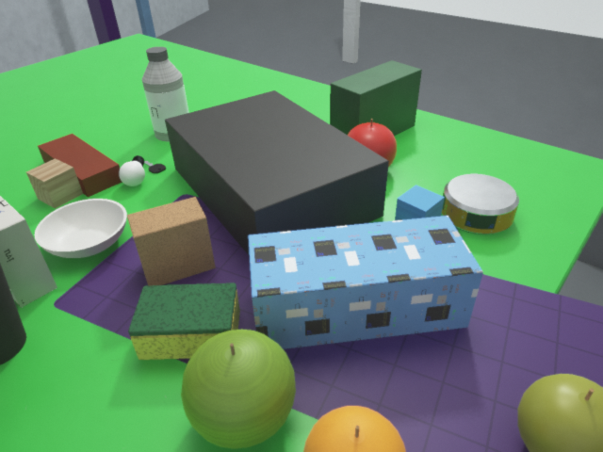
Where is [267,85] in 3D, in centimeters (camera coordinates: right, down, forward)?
(-6.8, -27.6, 93.8)

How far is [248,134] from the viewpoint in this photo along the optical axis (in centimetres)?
59.9

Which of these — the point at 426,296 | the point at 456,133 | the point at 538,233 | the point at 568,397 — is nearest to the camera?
the point at 568,397

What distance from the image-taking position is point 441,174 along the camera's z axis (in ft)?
2.162

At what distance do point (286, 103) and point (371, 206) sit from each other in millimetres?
212

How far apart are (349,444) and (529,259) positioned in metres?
0.327

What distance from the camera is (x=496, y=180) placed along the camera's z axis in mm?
580

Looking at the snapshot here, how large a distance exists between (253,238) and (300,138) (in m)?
0.188

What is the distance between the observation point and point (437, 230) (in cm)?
44.7

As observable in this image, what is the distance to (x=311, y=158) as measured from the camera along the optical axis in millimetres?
546

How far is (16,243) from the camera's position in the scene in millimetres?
450

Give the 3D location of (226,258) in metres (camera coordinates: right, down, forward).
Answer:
(-0.083, 0.036, 0.532)

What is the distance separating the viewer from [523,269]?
19.88 inches

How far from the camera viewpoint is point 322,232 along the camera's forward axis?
450 millimetres

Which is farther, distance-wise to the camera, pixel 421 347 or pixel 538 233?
pixel 538 233

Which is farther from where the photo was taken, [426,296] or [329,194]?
[329,194]

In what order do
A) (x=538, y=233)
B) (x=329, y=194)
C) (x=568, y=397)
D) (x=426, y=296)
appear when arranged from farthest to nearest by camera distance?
(x=538, y=233), (x=329, y=194), (x=426, y=296), (x=568, y=397)

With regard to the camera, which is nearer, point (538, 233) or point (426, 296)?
point (426, 296)

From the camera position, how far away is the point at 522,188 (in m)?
0.626

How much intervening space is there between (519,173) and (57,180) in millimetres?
612

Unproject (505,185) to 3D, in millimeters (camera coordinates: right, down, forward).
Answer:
(243, -48, 569)

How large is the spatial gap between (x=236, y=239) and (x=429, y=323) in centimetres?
23.5

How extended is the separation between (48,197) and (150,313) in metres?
0.295
